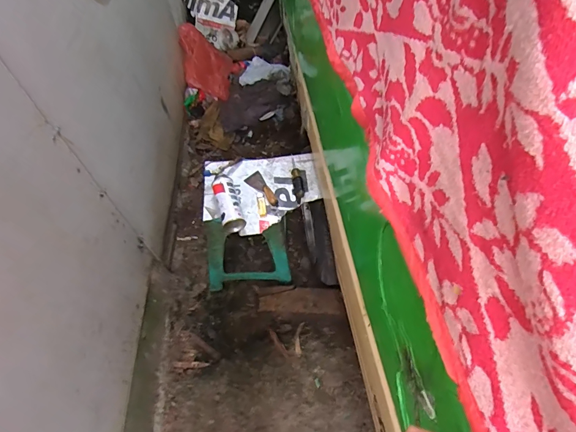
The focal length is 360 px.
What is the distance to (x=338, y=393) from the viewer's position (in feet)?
4.081

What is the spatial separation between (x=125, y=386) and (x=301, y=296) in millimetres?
622

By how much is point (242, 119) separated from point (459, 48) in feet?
4.882

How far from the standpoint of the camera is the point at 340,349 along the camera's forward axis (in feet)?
4.454

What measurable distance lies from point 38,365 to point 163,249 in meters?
0.682

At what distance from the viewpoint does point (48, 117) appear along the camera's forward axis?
2.539ft

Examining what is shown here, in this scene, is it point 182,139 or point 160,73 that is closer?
point 160,73

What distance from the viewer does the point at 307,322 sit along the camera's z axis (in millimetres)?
1347

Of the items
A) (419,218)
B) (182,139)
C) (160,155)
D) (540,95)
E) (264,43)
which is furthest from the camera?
(264,43)

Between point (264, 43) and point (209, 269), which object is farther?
point (264, 43)

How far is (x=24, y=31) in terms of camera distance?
752mm

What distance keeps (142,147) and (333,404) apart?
1108 mm

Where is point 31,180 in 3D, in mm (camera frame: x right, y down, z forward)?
(-491, -69, 683)

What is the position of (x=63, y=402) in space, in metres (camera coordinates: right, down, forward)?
(-0.469, 0.390, 0.747)

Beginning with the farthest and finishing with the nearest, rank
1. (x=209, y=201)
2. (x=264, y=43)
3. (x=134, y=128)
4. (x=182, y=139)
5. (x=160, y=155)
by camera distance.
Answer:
1. (x=264, y=43)
2. (x=182, y=139)
3. (x=160, y=155)
4. (x=134, y=128)
5. (x=209, y=201)

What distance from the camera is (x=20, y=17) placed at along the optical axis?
726 millimetres

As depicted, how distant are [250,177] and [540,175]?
95.5cm

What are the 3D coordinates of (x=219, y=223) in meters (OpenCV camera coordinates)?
(-0.203, 0.021, 1.054)

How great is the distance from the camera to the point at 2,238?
24.16 inches

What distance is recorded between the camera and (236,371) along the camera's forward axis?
1249 millimetres

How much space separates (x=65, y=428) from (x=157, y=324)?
52.2cm

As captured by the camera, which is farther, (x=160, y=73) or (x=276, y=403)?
(x=160, y=73)

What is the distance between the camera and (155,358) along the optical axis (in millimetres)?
1209
